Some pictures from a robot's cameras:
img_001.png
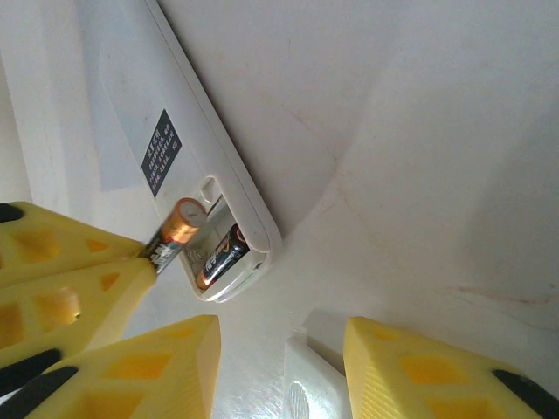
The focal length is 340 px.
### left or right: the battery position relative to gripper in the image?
left

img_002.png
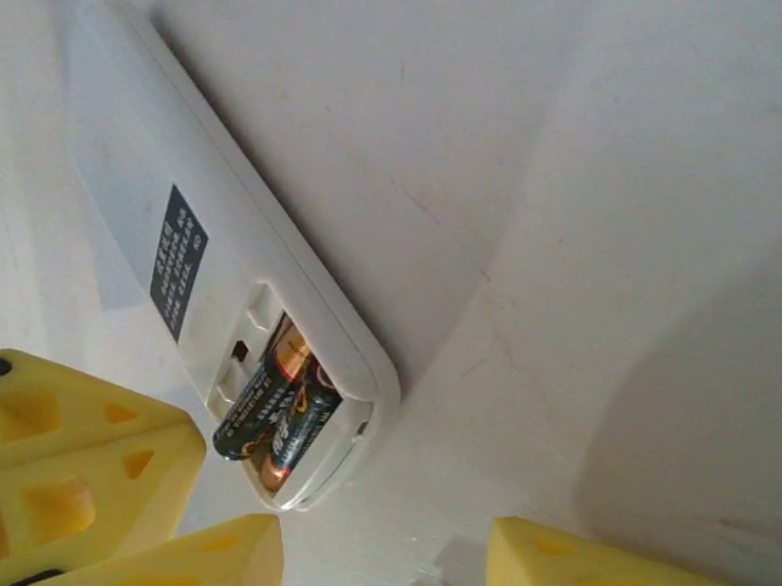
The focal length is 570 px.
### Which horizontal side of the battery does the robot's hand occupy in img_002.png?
right

